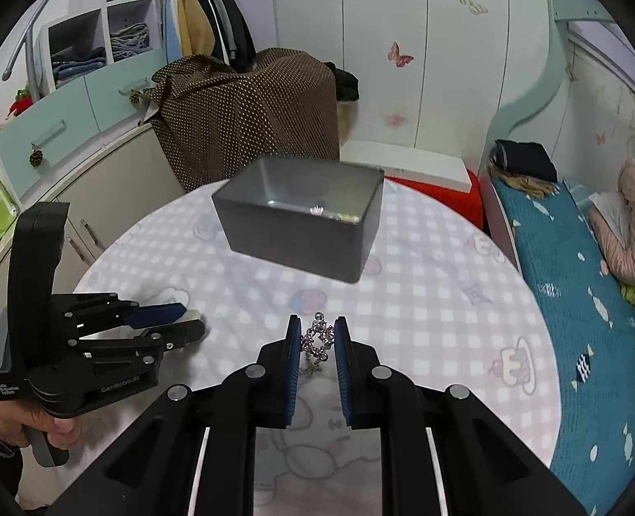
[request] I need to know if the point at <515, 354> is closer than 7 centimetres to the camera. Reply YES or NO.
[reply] NO
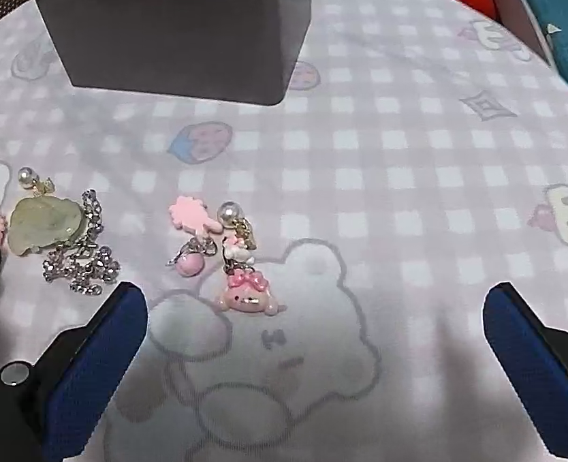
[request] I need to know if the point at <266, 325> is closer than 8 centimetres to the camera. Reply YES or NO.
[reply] NO
